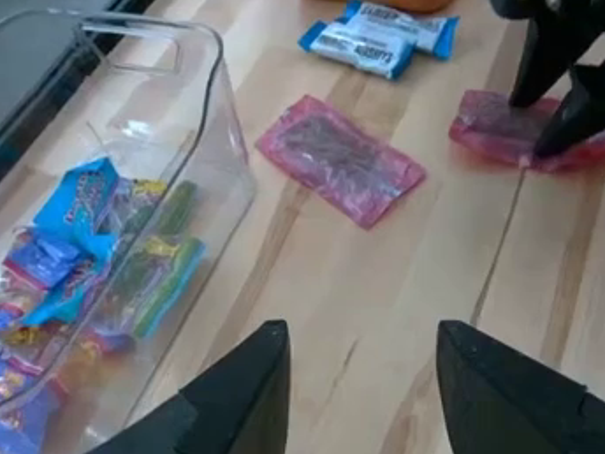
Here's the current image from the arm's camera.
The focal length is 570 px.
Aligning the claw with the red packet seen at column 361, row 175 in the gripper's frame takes 2.0 centimeters right and 2.7 centimeters down.
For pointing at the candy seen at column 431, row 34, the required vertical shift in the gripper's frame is up.
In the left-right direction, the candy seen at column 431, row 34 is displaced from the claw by 7.4 centimeters right.
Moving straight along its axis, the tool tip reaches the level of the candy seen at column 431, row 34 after 33.9 centimeters.
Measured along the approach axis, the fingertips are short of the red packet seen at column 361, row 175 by 25.8 centimeters.
